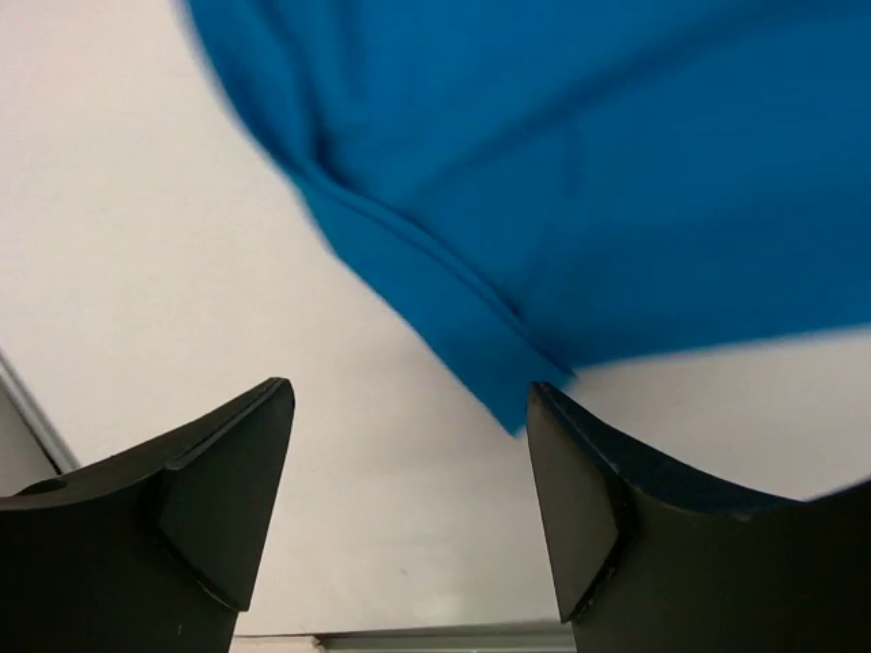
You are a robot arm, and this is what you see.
Q1. Tell me whether the blue t-shirt located at column 573, row 184 sits left of the fingers. Return JSON.
A1. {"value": false}

Q2. From the fingertips, how far forward (along the gripper axis) is the blue t-shirt located at column 573, row 184 in centimetres? Return JSON.
A2. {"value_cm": 9.0}

